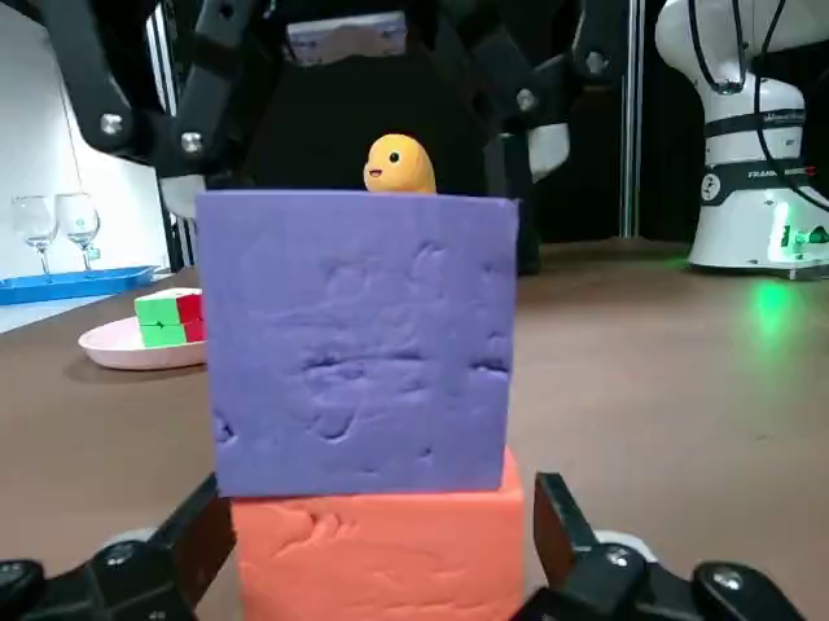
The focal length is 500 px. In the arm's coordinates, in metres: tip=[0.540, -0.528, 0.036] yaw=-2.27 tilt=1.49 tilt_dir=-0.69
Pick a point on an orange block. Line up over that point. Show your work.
Orange block: pixel (378, 556)
Spot straight below the gripper: (400, 582)
Gap right in the image ≈ 0.001 m
Gap up in the image ≈ -0.045 m (measured in the arm's xy plane; from this camera angle, the point appears above the landing spot)
Image right, in the arm's axes = (cos(yaw), sin(yaw)) = (cos(-2.27), sin(-2.27)) = (-0.644, -0.765)
Image up, in the arm's axes = (-sin(yaw), cos(yaw)) = (0.765, -0.644)
Move = gap right × image right + gap up × image up = 0.001 × (-0.644, -0.765) + (-0.045) × (0.765, -0.644) = (-0.035, 0.028) m
New position = tip + move = (0.540, -0.528) + (-0.035, 0.028) = (0.505, -0.500) m
Length of the move = √((-0.035)² + 0.028²) = 0.045 m
Lined up to begin with (within 0.02 m)? 0.045 ≥ 0.02, so no
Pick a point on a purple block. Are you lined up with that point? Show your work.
Purple block: pixel (358, 307)
Spot straight below the gripper: (400, 582)
Gap right in the image ≈ 0.002 m
Gap up in the image ≈ -0.043 m (measured in the arm's xy plane; from this camera angle, the point appears above the landing spot)
Image right, in the arm's axes = (cos(yaw), sin(yaw)) = (cos(-2.27), sin(-2.27)) = (-0.644, -0.765)
Image up, in the arm's axes = (-sin(yaw), cos(yaw)) = (0.765, -0.644)
Move = gap right × image right + gap up × image up = 0.002 × (-0.644, -0.765) + (-0.043) × (0.765, -0.644) = (-0.034, 0.026) m
New position = tip + move = (0.540, -0.528) + (-0.034, 0.026) = (0.506, -0.502) m
Length of the move = √((-0.034)² + 0.026²) = 0.043 m
Lined up (within 0.02 m)? 0.043 ≥ 0.02, so no
